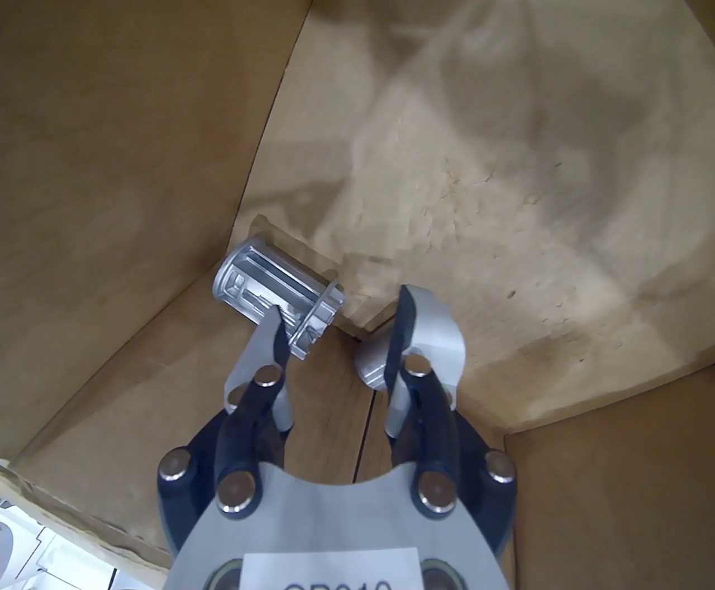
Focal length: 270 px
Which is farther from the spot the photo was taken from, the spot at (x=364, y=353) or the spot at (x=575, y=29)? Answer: The spot at (x=364, y=353).
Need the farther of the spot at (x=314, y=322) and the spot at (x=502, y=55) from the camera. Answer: The spot at (x=314, y=322).
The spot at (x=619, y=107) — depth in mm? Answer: 90 mm.
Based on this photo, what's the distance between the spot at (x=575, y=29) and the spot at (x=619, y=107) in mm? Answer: 33 mm.
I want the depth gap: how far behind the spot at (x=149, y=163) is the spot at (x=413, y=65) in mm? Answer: 21 mm.
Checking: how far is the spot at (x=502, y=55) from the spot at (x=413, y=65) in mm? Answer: 32 mm.
